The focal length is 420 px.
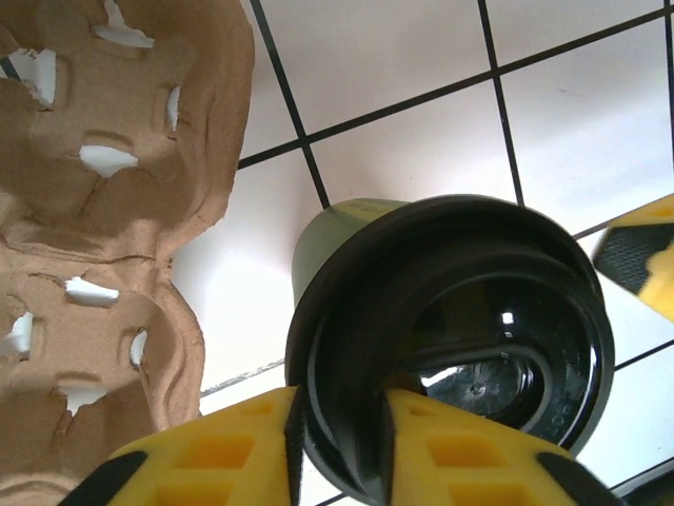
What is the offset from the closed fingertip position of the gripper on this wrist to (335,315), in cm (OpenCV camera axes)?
(-0.1, -2.0, 0.4)

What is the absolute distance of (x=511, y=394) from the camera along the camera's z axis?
10.3 centimetres

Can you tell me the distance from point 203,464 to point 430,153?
173mm

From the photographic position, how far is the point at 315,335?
99 millimetres

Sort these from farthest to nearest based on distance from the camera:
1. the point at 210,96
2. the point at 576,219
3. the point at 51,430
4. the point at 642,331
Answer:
the point at 642,331 > the point at 576,219 > the point at 51,430 > the point at 210,96

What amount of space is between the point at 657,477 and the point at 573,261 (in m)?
0.314

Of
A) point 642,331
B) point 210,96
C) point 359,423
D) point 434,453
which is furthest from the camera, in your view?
point 642,331

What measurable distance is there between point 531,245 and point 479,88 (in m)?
0.131

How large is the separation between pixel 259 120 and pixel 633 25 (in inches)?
7.68

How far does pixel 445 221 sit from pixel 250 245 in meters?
0.120

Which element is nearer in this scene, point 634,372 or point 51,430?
point 51,430

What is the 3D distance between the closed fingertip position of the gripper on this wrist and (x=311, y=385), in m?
0.011

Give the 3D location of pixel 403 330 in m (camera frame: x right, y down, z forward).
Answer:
(0.014, 0.015, 0.085)

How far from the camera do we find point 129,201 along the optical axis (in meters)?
0.164

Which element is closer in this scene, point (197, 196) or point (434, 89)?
point (197, 196)

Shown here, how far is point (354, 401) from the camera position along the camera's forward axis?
87mm

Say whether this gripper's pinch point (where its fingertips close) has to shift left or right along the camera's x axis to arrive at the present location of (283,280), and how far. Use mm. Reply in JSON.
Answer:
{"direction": "left", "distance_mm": 27}

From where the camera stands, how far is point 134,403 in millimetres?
198

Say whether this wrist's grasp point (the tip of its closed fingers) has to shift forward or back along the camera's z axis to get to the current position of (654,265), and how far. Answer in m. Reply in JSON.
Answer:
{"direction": "forward", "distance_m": 0.018}

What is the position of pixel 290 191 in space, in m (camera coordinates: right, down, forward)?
(-0.021, -0.030, 0.195)

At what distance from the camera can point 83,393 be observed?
19.5cm

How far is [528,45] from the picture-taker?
0.659ft

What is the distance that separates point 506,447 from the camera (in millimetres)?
66

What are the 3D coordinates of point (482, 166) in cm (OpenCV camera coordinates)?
(7.6, -4.6, 21.2)

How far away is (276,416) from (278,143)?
0.454 ft

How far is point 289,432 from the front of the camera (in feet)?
0.260

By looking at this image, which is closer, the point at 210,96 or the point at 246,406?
the point at 246,406
